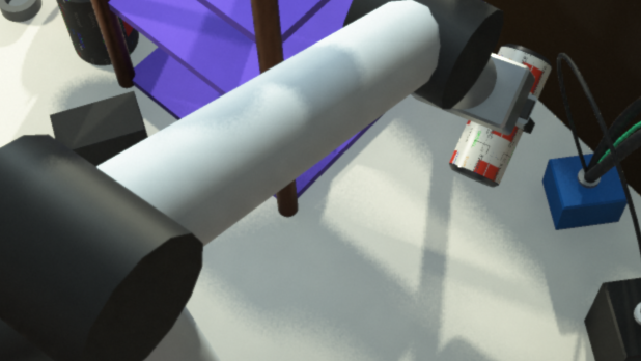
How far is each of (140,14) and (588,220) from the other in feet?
1.657

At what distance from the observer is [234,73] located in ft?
3.472

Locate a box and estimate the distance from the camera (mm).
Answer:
(101, 128), 1123 mm

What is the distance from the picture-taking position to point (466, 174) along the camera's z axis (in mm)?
1054

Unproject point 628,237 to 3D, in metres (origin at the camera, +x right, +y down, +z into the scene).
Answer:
(0.317, 0.058, 1.125)

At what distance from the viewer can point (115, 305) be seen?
44.4 centimetres

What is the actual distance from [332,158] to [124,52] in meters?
0.256

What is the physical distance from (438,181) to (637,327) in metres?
0.279

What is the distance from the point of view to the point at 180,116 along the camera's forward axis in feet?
3.937

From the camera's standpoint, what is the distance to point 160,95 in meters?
1.214

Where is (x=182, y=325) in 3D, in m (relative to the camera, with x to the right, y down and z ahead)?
(-0.073, 0.077, 0.571)

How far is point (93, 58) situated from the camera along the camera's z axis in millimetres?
1233

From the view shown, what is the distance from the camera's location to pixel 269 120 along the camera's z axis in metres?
0.576

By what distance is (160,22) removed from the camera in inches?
42.98
